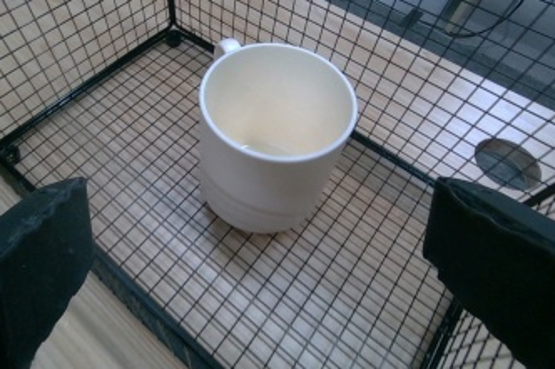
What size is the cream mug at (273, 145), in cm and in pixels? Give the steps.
True size ≈ 11.2 cm
Edges: (265, 233), (284, 45)
Apparent size = √((284 − 265)² + (233 − 45)²) = 189 px
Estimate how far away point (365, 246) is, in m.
0.24
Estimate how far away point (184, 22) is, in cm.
35.4
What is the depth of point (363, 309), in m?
0.22
